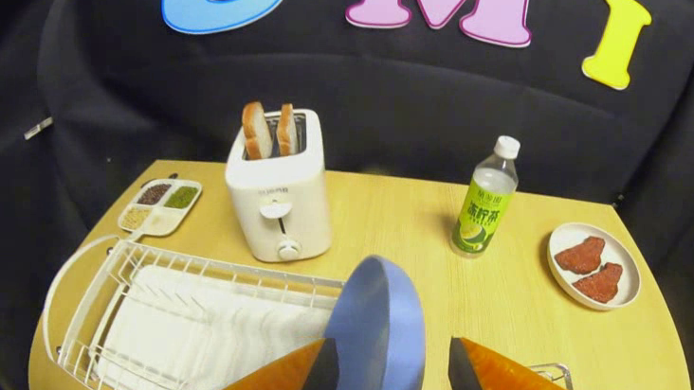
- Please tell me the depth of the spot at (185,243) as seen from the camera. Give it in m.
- 0.453 m.
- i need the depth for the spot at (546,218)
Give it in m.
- 0.505 m.
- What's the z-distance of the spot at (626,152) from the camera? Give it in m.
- 0.577 m.
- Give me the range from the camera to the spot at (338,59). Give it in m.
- 0.523 m.
